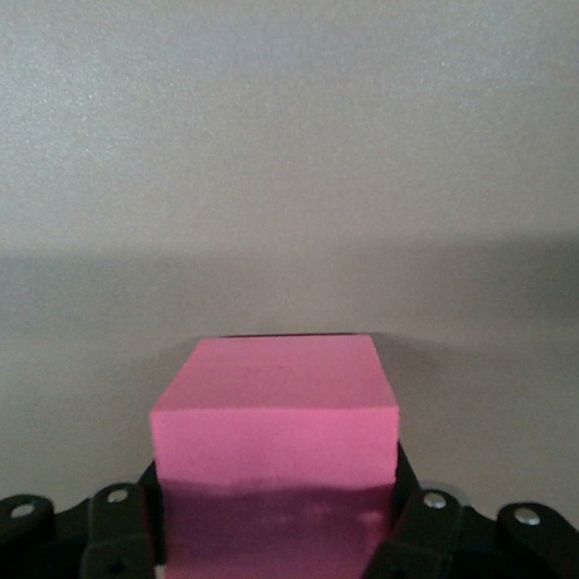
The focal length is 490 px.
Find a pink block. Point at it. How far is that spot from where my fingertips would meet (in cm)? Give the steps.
Where the fingertips would meet: at (286, 466), depth: about 16.4 cm
Pink block: at (276, 428), depth: about 11.5 cm
Forward = object depth - fingertip depth = 11.5 - 16.4 = -4.9 cm
Right of the fingertips: about 0.1 cm
Down from the fingertips: about -2.8 cm
Distance = sqrt(forward^2 + right^2 + down^2) = sqrt((-4.9)^2 + 0.1^2 + (-2.8)^2) = 5.6 cm
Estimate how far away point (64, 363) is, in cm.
18.2
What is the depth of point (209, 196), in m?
0.170
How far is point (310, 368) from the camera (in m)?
0.139
